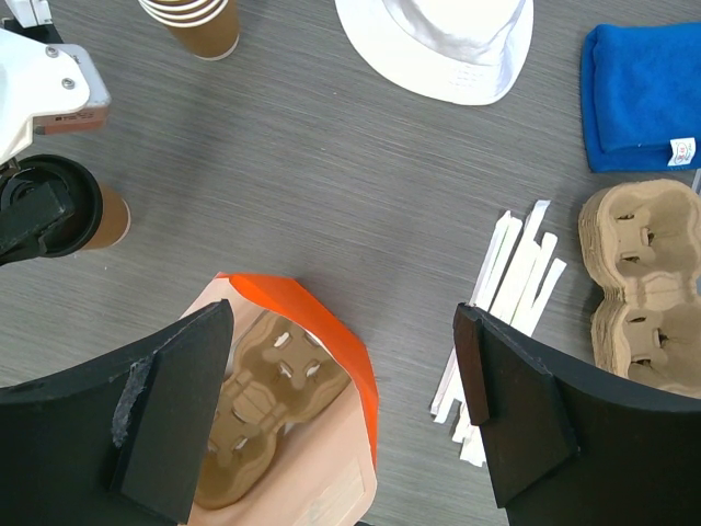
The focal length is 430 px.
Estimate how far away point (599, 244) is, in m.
0.412
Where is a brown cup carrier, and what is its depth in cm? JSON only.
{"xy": [286, 378], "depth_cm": 45.1}
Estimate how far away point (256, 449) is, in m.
0.426
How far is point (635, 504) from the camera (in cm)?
6.2
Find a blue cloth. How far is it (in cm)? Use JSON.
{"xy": [641, 71], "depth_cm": 45.8}
